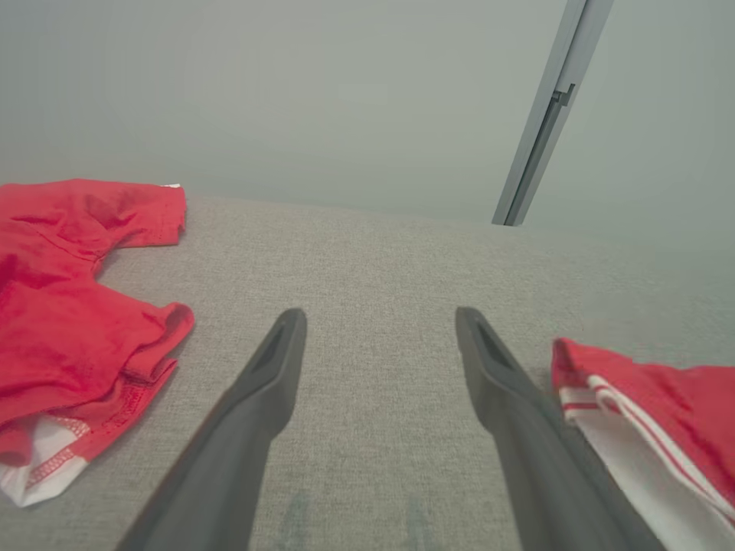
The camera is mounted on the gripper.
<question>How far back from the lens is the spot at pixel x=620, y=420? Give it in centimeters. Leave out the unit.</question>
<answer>16.8</answer>
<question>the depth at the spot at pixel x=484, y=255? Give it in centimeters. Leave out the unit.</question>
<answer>34.3</answer>
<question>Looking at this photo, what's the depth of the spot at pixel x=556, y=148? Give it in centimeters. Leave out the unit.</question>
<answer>66.4</answer>
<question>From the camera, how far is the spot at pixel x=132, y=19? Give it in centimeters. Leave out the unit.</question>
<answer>51.3</answer>
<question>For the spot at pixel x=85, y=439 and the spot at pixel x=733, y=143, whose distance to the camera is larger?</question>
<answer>spot at pixel x=733, y=143</answer>
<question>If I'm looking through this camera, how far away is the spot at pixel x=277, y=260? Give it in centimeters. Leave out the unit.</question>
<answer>29.3</answer>
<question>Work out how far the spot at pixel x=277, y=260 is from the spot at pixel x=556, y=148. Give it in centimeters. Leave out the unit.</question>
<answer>59.2</answer>
